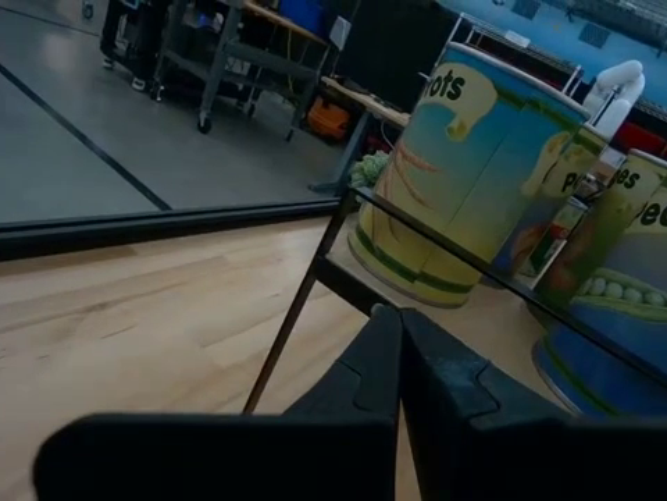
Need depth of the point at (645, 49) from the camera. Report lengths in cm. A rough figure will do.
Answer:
It's about 421 cm away.
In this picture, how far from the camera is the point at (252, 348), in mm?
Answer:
Close to 342 mm.
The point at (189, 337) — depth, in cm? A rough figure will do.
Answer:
About 33 cm from the camera.
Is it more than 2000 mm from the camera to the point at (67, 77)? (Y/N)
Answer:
Y
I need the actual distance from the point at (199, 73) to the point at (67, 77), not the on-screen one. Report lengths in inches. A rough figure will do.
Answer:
I'd say 38 in.
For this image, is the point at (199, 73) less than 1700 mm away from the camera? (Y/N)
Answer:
N
